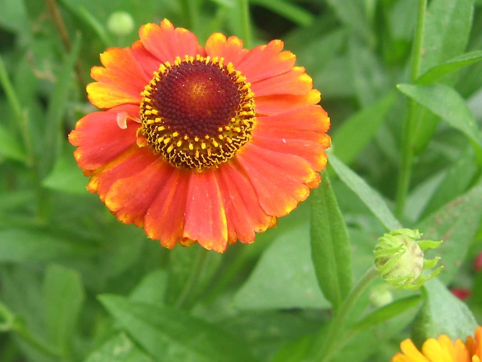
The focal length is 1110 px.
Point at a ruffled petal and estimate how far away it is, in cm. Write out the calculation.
Location: (276, 178)
Edge pixels: (242, 148), (303, 200)
Apparent size = sqrt((303 - 242)^2 + (200 - 148)^2) = 80 px
Physical size ≈ 1.5 cm
Distance = focal length * physical size / apparent size = 1110 * 1.5 / 80 = 20.8 cm
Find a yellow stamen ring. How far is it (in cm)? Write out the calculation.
Location: (197, 112)
Edge pixels: (138, 130), (253, 96)
Apparent size = sqrt((253 - 138)^2 + (130 - 96)^2) = 120 px
Physical size ≈ 2.3 cm
Distance = focal length * physical size / apparent size = 1110 * 2.3 / 120 = 21.3 cm
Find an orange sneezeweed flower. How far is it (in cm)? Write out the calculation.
Location: (200, 136)
Edge pixels: (77, 125), (326, 147)
Apparent size = sqrt((326 - 77)^2 + (147 - 125)^2) = 250 px
Physical size ≈ 4.8 cm
Distance = focal length * physical size / apparent size = 1110 * 4.8 / 250 = 21.3 cm
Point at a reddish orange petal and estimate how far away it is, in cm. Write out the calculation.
Location: (242, 205)
Edge pixels: (225, 164), (254, 238)
Apparent size = sqrt((254 - 225)^2 + (238 - 164)^2) = 79 px
Physical size ≈ 1.5 cm
Distance = focal length * physical size / apparent size = 1110 * 1.5 / 79 = 21.1 cm
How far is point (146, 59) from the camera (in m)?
0.225
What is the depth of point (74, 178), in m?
0.261
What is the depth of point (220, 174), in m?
0.215
